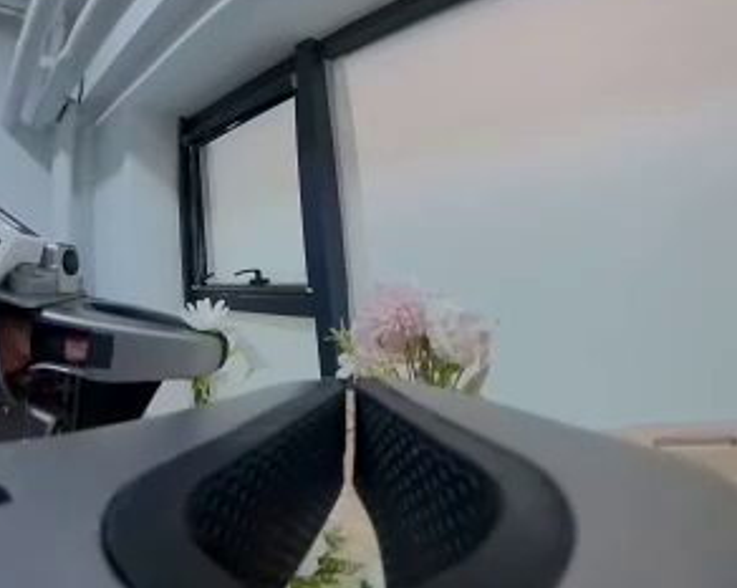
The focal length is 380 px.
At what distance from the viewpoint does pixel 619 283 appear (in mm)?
814

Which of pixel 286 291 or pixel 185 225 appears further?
pixel 185 225

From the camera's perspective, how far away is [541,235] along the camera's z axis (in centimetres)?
89.9

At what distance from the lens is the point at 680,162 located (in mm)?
680

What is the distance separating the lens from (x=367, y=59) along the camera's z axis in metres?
1.084

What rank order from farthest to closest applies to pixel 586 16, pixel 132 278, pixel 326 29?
pixel 132 278
pixel 326 29
pixel 586 16

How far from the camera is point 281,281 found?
148.2 cm

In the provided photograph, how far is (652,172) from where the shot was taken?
2.362ft

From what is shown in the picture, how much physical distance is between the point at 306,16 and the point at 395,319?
112.9 centimetres

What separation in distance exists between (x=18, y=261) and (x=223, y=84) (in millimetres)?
1559

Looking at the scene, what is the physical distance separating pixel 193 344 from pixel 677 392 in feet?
3.330

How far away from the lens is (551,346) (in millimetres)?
937

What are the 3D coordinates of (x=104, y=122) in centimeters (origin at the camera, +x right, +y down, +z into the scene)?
(-154.0, -92.7, 175.8)

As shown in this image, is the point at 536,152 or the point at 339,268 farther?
the point at 339,268

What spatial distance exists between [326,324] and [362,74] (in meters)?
0.830

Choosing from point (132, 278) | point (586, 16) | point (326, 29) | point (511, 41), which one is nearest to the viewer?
point (586, 16)

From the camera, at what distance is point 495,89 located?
87.9cm

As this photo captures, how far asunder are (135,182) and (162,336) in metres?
1.786

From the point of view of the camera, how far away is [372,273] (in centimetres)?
122.2

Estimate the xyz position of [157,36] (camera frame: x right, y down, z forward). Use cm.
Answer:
(-89.2, -104.1, 121.2)

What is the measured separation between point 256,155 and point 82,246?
55.24 inches

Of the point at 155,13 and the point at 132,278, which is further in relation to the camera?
the point at 132,278

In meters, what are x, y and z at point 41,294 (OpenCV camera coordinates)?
(-0.184, 0.010, 0.178)
